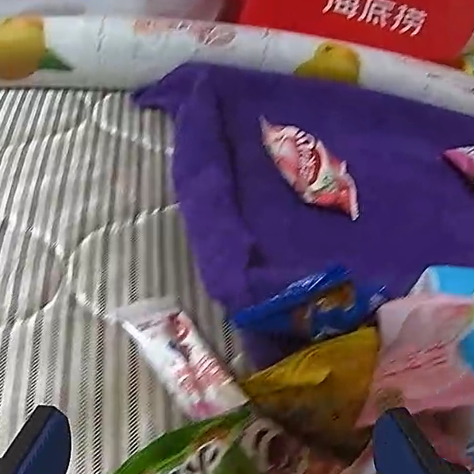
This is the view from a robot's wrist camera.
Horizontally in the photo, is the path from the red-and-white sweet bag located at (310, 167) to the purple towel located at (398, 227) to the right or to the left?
right

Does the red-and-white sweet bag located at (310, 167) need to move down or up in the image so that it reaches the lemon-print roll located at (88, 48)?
up

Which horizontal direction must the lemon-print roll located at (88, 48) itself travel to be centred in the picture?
right

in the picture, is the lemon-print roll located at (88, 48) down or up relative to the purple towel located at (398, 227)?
up

